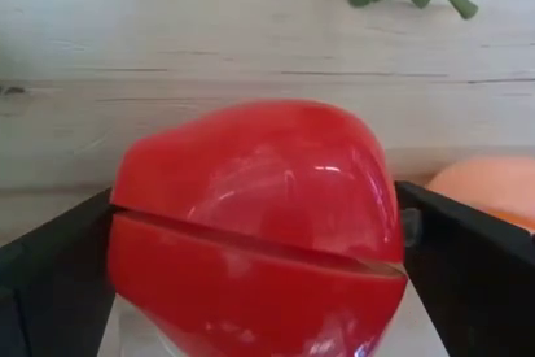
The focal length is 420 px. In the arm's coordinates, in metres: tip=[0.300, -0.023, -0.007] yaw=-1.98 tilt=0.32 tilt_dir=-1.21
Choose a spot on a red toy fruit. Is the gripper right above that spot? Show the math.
Red toy fruit: at (257, 220)
Spot straight below the gripper: (261, 198)
Error right in the image ~ -0.012 m
Error up in the image ~ 0.007 m (as if seen from straight overhead; perspective puts the point's pixel below the landing spot)
Image right, in the arm's axes = (cos(yaw), sin(yaw)) = (cos(-1.98), sin(-1.98)) = (-0.398, -0.917)
Image up, in the arm's axes = (-sin(yaw), cos(yaw)) = (0.917, -0.398)
Move = error right * image right + error up * image up = -0.012 * (-0.398, -0.917) + 0.007 * (0.917, -0.398) = (0.011, 0.008) m
Goal = tip + move = (0.300, -0.023) + (0.011, 0.008) = (0.311, -0.015) m
Length of the move = sqrt(0.011**2 + 0.008**2) = 0.014 m
Lined up (within 0.02 m)? 0.014 < 0.02, so yes
